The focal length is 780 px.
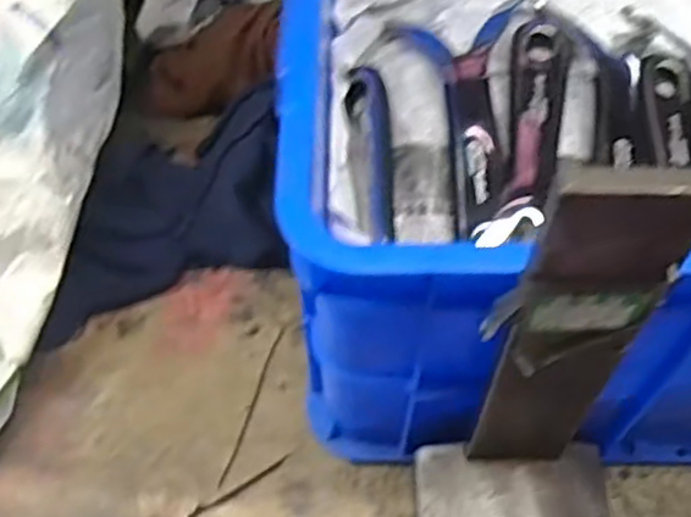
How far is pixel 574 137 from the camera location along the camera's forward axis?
1.483 ft

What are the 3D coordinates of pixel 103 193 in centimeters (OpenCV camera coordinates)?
(-15.8, -4.1, 52.4)

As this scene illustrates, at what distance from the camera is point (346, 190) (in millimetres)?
429

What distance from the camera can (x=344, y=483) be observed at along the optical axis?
440mm

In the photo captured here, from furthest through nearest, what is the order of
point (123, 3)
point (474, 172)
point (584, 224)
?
point (123, 3) → point (474, 172) → point (584, 224)

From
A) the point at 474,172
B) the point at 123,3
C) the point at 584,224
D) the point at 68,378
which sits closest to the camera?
the point at 584,224

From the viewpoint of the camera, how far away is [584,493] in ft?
1.285

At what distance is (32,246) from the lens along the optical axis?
45.4 centimetres

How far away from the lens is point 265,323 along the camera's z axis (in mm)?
501

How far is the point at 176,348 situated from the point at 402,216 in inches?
6.59

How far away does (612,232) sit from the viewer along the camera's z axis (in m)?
0.239

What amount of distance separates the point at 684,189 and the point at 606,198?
0.071 ft

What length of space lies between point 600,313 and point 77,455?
1.034ft

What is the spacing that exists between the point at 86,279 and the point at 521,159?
27.3 cm

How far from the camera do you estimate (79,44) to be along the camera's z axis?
46.8cm

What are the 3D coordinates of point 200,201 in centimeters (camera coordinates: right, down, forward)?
(-9.4, -3.6, 52.2)

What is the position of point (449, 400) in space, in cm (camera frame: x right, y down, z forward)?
(5.2, 7.1, 38.3)

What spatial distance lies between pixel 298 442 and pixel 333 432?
0.096 ft

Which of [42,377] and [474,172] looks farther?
[42,377]

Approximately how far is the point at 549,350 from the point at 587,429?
0.446ft

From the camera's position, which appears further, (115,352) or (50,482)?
(115,352)

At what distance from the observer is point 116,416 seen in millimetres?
466

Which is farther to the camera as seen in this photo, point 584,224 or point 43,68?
point 43,68
